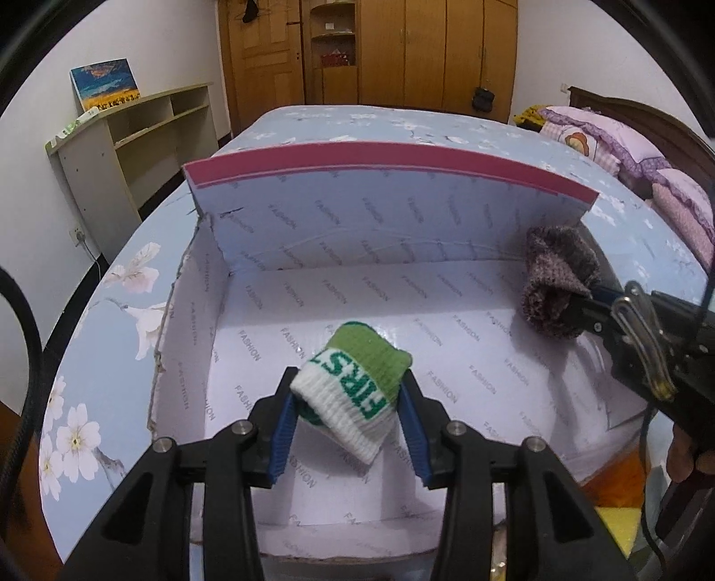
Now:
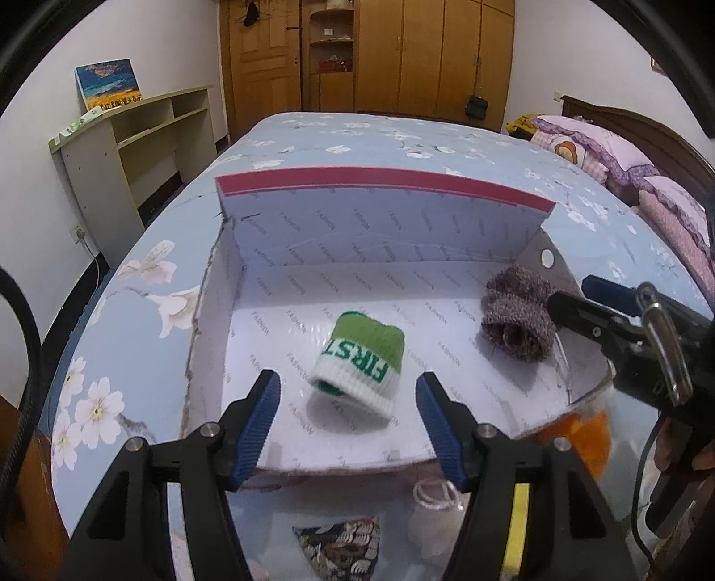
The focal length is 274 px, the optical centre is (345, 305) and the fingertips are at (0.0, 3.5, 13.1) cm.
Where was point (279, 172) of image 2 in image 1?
[263, 153]
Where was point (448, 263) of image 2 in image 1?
[478, 263]
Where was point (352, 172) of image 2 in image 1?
[359, 150]
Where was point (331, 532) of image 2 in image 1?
out of view
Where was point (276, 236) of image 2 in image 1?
[266, 235]
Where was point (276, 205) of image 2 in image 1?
[262, 196]
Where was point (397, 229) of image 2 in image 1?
[418, 222]
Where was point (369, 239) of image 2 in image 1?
[383, 236]
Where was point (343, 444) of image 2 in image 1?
[352, 498]
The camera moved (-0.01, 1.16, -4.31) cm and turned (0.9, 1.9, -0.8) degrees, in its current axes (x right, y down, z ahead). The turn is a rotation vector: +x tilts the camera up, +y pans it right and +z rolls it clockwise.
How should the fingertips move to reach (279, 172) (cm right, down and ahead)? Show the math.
Same point in image 1: (263, 153)
Lens distortion: too large to triangulate
Depth by eye ≈ 15.9 cm
Right of the camera ≈ -4.3 cm
Down from the camera ≈ -8.6 cm
Offset = (right, down, depth) − fingertips = (-4.3, -8.6, 15.9) − (0.0, 3.5, 13.1) = (-4.3, -12.1, 2.8) cm
Between the fingers? no
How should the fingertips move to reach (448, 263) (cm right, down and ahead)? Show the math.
Same point in image 1: (478, 263)
Lens distortion: too large to triangulate
Depth by eye ≈ 24.4 cm
Right of the camera ≈ 9.7 cm
Down from the camera ≈ -4.0 cm
Offset = (right, down, depth) − fingertips = (9.7, -4.0, 24.4) − (0.0, 3.5, 13.1) = (9.7, -7.5, 11.3) cm
Between the fingers? no
